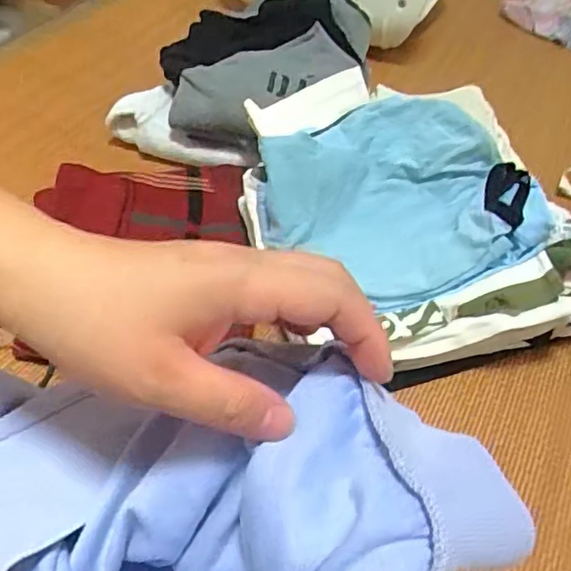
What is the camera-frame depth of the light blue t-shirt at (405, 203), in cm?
60.4
